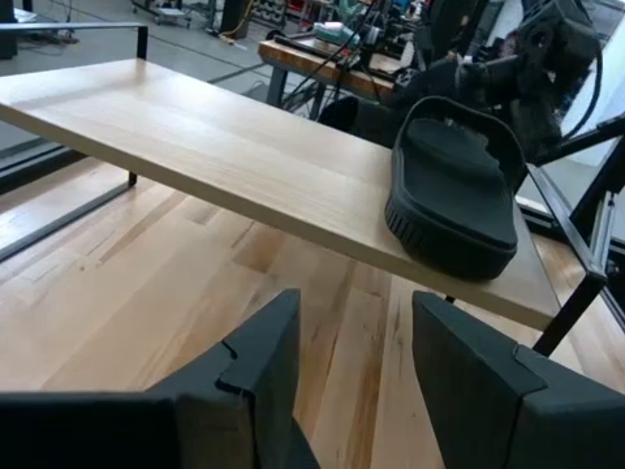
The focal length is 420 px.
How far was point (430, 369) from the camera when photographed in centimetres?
8.9

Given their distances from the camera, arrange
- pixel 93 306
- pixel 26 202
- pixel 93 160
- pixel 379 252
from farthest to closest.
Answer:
1. pixel 93 160
2. pixel 26 202
3. pixel 93 306
4. pixel 379 252

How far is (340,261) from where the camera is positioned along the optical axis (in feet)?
1.67

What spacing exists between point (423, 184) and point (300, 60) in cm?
171.2

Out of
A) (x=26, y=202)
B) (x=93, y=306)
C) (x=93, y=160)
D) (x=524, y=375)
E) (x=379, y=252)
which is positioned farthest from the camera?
(x=93, y=160)

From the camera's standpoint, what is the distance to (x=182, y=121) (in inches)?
12.92

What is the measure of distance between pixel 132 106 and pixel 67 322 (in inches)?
6.89

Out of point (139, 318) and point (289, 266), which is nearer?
point (139, 318)

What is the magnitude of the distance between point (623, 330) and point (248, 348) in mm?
654

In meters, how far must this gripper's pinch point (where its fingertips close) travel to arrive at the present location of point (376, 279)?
0.39

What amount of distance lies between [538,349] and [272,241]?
32.3 cm

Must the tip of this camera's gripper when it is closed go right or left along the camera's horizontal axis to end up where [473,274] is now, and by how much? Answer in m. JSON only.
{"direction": "right", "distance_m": 0.078}

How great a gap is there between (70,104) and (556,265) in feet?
2.27

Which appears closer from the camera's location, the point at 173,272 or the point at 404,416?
the point at 404,416

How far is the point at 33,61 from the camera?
10.877 feet

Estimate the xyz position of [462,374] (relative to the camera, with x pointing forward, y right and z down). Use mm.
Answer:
(74, 27, 25)

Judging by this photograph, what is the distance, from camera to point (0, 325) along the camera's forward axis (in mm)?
312

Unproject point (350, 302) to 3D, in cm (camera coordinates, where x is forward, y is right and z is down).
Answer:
(44.8, 4.1, 7.3)

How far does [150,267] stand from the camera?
41.0cm

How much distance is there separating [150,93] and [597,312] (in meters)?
0.62

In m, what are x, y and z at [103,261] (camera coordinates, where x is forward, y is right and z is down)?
(0.399, -0.196, 0.025)

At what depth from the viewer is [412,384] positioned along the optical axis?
1.221 ft

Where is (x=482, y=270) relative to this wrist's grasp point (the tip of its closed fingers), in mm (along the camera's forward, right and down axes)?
(125, 83, 0)

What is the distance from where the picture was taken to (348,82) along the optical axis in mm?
1781

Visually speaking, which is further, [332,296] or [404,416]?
[332,296]

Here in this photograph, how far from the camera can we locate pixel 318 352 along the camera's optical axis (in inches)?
14.80

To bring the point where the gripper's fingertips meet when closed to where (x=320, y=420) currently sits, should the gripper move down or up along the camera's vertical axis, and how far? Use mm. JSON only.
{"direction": "down", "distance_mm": 121}
